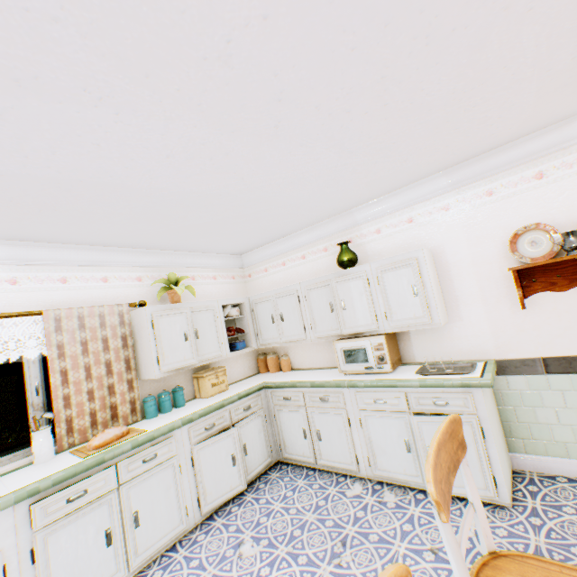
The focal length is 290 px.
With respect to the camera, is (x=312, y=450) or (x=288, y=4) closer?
(x=288, y=4)

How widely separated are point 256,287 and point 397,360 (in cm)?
265

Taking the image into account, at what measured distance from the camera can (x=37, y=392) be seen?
2838 millimetres

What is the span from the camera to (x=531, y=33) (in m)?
1.54

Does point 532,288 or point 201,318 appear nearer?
point 532,288

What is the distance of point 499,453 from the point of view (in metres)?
2.54

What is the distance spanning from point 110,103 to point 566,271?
375cm

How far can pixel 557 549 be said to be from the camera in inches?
80.4

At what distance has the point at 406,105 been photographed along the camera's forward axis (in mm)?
1937

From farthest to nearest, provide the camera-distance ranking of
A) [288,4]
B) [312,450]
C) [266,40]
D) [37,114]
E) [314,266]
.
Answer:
1. [314,266]
2. [312,450]
3. [37,114]
4. [266,40]
5. [288,4]

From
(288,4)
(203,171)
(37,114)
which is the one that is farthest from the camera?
(203,171)

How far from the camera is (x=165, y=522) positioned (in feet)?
9.07

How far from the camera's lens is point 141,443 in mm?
2730

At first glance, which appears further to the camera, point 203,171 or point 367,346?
point 367,346

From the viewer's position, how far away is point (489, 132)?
252 centimetres

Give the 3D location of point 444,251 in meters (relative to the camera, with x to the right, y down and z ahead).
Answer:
(1.77, -0.43, 3.28)

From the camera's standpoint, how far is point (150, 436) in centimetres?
280

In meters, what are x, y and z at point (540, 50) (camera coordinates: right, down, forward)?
(1.47, -1.38, 1.68)

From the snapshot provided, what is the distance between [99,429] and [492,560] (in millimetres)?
3390

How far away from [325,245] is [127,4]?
11.1 ft

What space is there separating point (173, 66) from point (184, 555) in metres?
3.77

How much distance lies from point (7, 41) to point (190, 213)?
1.87 meters

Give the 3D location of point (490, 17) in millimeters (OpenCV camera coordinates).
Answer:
(983, -1316, 1401)
